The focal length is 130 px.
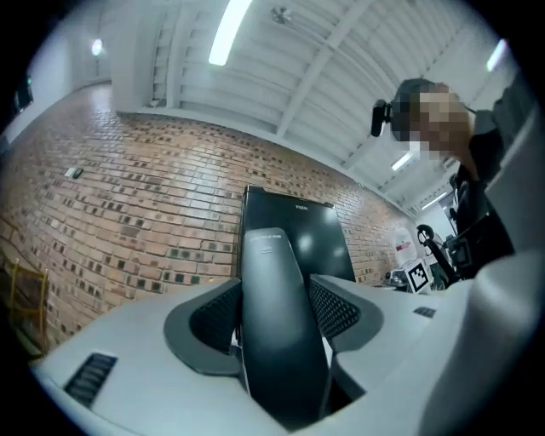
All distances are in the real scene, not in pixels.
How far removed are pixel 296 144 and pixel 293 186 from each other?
3.261ft

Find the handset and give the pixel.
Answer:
(277,341)

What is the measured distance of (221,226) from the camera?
0.721 meters

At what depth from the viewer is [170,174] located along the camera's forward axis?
71.9 cm

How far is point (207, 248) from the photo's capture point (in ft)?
2.064

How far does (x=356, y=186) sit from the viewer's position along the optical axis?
197.4cm

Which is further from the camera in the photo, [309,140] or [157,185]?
[309,140]

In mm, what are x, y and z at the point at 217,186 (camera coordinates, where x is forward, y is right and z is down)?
(839, -390, -208)

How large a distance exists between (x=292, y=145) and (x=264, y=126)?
1.647 feet

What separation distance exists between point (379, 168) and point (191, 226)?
10.696ft

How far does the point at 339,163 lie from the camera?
2.150 m

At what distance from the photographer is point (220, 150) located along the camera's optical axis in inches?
40.45

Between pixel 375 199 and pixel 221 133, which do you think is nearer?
pixel 221 133

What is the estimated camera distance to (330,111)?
4.733ft

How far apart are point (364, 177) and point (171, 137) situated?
327.5cm

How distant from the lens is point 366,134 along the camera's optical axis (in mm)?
1689

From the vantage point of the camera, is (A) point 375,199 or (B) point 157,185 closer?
(B) point 157,185

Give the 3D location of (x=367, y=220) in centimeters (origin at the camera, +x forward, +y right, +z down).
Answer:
(155.7, 129.6, 5.8)
